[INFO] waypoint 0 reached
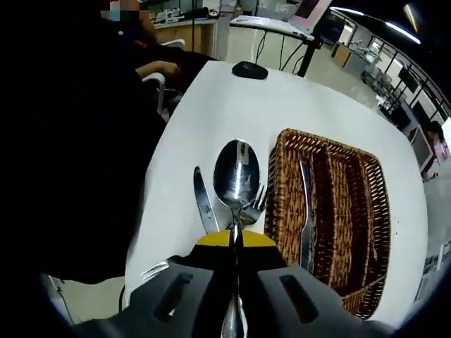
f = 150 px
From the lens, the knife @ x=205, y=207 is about 7.9 inches away.
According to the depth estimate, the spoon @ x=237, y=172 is 5.4 inches from the camera.
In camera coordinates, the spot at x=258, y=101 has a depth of 12.4 inches.
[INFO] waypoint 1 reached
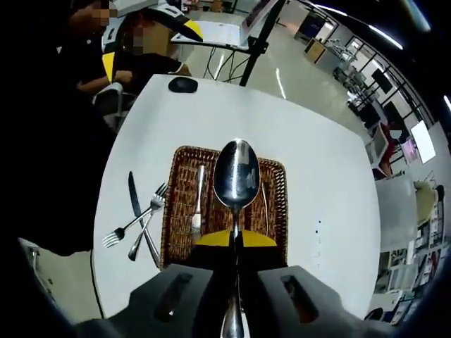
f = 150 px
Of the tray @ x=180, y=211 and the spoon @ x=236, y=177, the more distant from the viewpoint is the tray.
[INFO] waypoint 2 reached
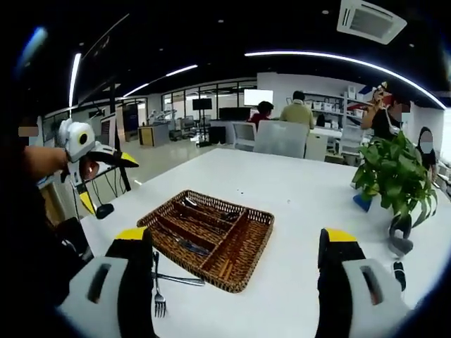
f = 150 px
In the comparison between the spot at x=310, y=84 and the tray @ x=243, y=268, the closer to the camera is the tray @ x=243, y=268.
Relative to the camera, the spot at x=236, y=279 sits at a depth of 10.3 inches.
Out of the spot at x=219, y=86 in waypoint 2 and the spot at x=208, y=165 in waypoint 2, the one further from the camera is the spot at x=219, y=86 in waypoint 2.
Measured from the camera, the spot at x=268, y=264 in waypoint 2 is 12.0 inches away.
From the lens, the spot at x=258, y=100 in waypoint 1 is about 20.0 inches away.
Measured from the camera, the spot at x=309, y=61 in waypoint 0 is 19.3 inches away.
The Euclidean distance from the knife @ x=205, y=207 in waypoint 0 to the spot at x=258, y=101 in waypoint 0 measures 10.1 inches.
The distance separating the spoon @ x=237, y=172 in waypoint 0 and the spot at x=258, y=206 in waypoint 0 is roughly 3.6 inches.
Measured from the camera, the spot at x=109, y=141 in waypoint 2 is 22.3 inches away.
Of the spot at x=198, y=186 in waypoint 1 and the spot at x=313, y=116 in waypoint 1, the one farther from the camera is the spot at x=313, y=116 in waypoint 1.
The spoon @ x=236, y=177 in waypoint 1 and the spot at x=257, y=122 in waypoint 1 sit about 14.3 inches from each other.
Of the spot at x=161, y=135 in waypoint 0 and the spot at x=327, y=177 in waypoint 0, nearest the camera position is the spot at x=327, y=177 in waypoint 0.
